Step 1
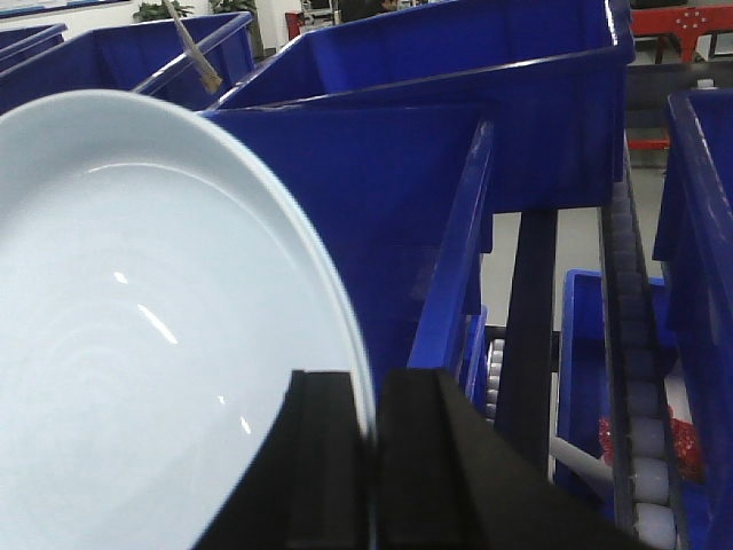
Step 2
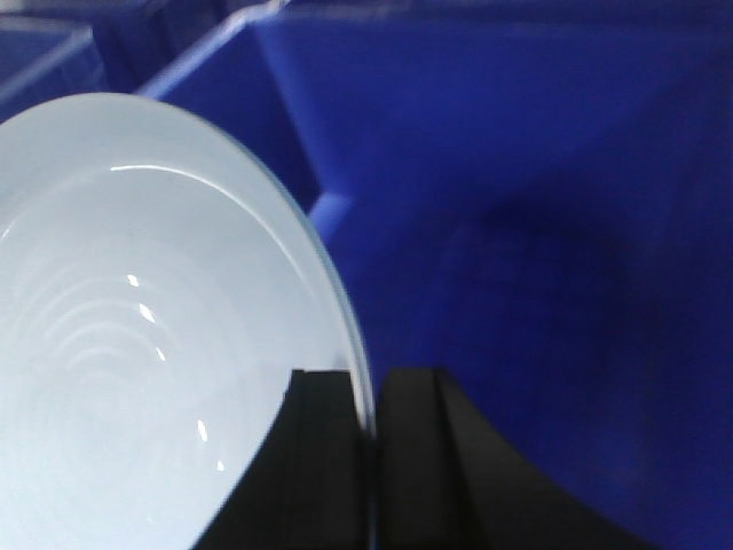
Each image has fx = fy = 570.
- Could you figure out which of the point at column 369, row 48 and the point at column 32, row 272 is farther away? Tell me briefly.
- Farther: the point at column 369, row 48
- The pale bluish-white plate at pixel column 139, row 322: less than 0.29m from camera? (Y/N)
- Y
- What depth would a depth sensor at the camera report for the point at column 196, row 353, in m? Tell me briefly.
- Estimated at 0.15m.
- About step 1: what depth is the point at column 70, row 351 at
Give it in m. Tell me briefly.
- Depth: 0.17m.
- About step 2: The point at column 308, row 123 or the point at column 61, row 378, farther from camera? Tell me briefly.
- Farther: the point at column 308, row 123
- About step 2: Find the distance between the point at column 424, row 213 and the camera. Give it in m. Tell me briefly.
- It's 0.52m away.
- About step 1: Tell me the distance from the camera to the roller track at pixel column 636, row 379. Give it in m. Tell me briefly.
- Its depth is about 0.48m.
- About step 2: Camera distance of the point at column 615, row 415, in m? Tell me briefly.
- The camera is 0.36m from the point at column 615, row 415.
